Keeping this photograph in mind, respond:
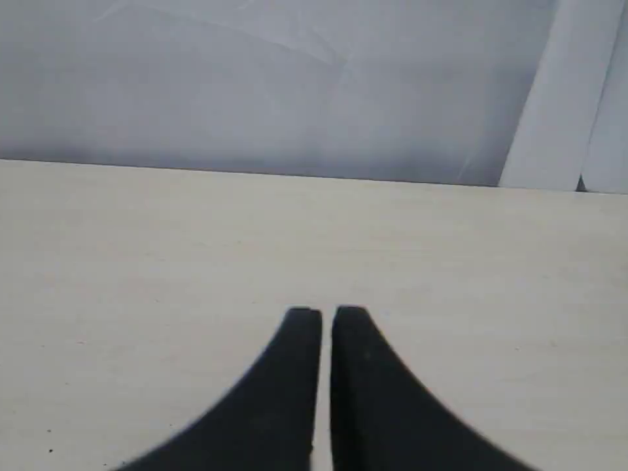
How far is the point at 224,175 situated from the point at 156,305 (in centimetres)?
25.9

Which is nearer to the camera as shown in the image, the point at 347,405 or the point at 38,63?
the point at 347,405

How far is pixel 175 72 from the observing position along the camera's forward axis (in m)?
0.64

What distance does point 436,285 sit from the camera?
0.51 m

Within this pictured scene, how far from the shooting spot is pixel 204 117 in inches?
26.39

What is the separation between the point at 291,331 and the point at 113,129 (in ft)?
2.05

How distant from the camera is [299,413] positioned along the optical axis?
77 mm

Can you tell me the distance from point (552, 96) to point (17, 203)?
58.3 centimetres

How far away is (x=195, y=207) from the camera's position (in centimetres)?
60.2

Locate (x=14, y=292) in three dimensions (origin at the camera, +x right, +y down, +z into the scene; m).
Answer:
(-0.229, 0.043, 0.451)

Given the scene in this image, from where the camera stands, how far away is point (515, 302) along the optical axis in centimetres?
49.6

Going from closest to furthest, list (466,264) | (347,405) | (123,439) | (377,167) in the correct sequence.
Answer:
(347,405)
(123,439)
(466,264)
(377,167)

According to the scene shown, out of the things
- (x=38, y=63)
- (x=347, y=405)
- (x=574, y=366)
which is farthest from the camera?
(x=38, y=63)

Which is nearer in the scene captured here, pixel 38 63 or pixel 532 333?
pixel 532 333

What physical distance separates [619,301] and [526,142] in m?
0.25

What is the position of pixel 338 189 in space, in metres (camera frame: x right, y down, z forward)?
(0.028, -0.053, 0.673)

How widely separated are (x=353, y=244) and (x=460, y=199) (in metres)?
0.18

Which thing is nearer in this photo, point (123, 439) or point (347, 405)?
point (347, 405)

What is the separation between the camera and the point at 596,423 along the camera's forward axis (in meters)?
0.38

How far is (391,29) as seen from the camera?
637mm

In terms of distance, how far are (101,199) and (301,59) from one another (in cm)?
26.2

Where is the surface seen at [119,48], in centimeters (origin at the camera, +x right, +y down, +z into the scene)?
(-20.7, -19.9, 62.3)

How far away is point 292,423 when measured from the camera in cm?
7.4
